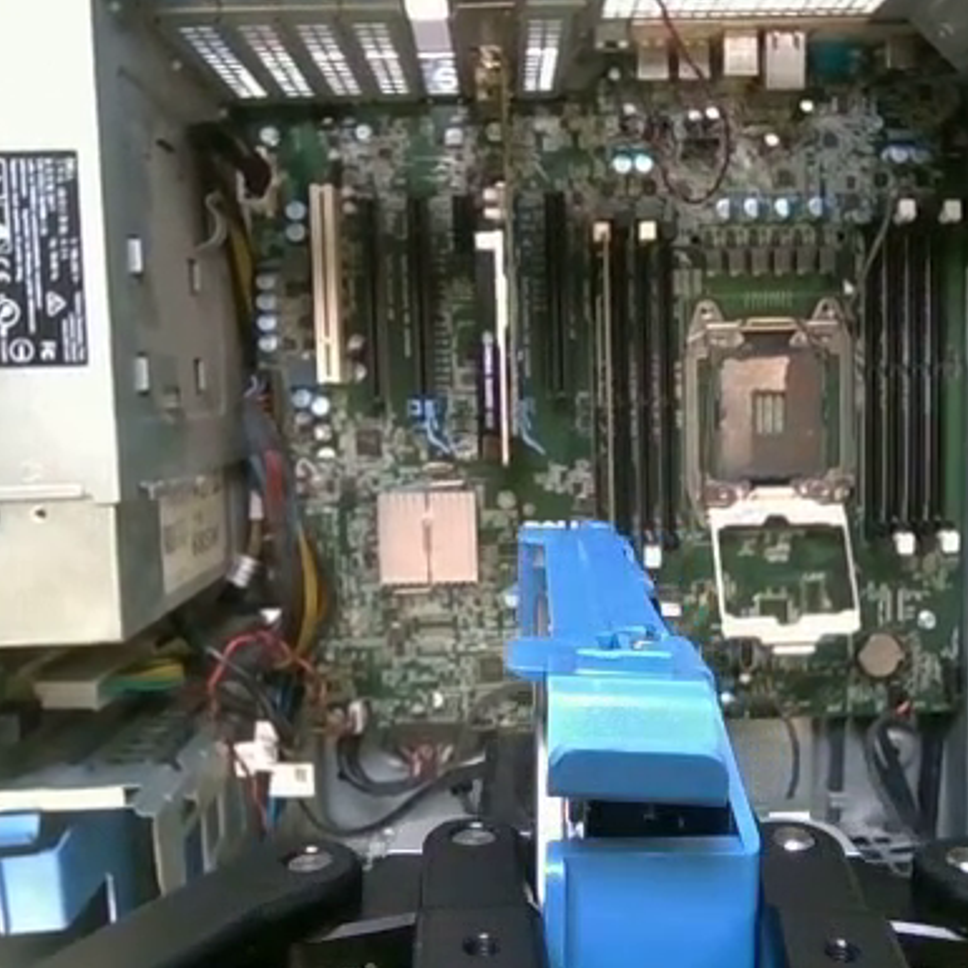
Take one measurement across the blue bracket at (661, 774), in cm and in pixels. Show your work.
Real size ≈ 2.1 cm
Endpoints: (546, 790), (735, 764)
Apparent size = √((735 − 546)² + (790 − 764)²) = 191 px
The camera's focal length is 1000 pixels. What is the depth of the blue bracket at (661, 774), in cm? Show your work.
Distance from the camera = focal length × real size / apparent size = 1000 × 2.1 / 191 = 11.0 cm
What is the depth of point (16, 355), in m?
0.303
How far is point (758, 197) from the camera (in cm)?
45.2
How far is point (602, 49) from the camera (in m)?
0.423
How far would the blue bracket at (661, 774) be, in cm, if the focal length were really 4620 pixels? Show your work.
Distance from the camera = focal length × real size / apparent size = 4620 × 2.1 / 191 = 50.8 cm
